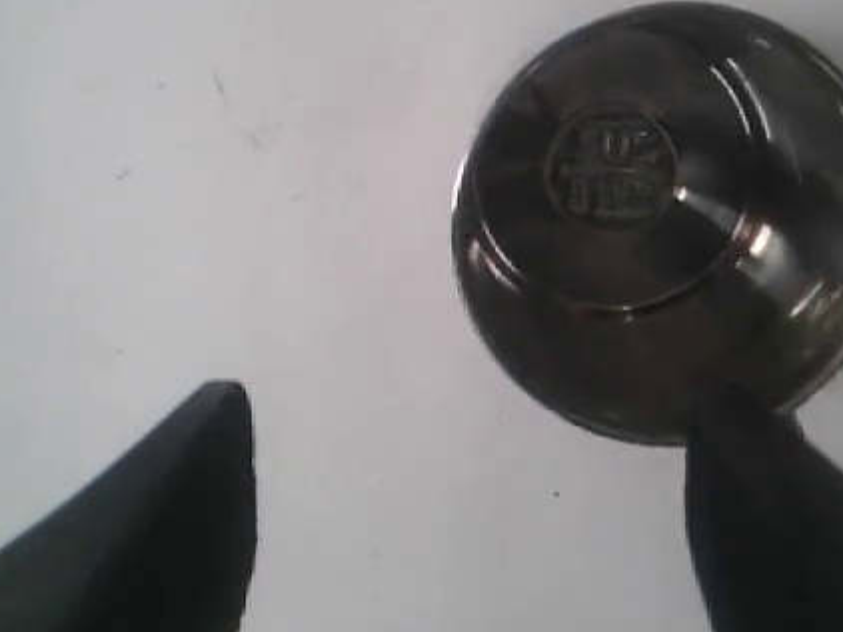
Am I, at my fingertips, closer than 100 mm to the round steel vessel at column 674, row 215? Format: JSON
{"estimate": false}
